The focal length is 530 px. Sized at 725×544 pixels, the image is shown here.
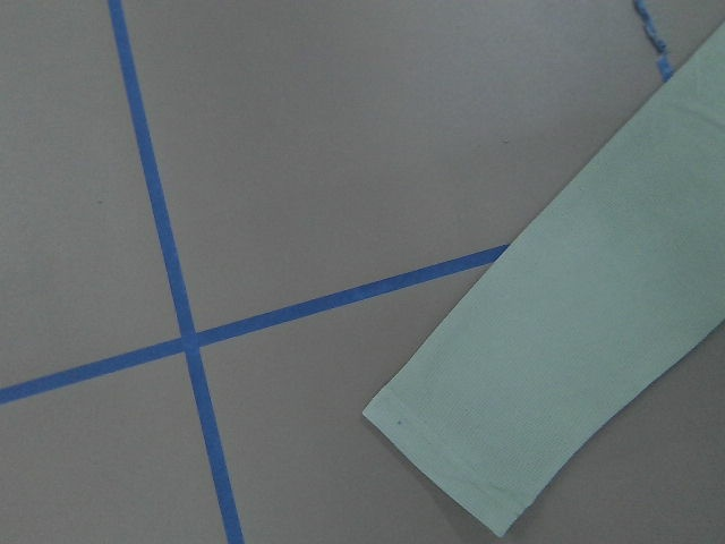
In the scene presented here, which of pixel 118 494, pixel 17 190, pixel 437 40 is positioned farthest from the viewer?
pixel 437 40

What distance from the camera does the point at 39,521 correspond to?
33.5cm

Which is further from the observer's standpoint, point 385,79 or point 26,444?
point 385,79

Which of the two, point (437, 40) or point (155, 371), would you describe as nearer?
point (155, 371)

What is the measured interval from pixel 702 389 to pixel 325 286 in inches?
10.79

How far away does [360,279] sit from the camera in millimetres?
372

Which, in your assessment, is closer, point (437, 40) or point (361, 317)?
point (361, 317)

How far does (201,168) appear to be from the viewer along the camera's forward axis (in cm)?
38.0

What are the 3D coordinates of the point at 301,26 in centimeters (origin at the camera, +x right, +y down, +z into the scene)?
(-4.7, -19.0, 40.4)

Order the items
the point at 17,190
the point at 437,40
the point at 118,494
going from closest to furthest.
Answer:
1. the point at 118,494
2. the point at 17,190
3. the point at 437,40

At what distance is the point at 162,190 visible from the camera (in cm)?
37.6

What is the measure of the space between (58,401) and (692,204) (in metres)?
0.469

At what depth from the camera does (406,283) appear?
0.373 meters

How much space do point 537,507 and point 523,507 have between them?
0.015m

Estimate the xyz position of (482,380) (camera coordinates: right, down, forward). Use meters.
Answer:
(0.081, 0.072, 0.361)

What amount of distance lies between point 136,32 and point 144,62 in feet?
0.087

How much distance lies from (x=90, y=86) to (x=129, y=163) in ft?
0.225

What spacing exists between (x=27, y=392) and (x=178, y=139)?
200 mm

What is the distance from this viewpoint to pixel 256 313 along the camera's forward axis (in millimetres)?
364

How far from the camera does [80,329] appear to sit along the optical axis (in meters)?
0.357

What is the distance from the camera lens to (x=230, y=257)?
0.370m

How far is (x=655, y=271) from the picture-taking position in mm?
380

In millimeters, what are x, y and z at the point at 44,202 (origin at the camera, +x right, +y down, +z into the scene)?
(-225, -51, 371)
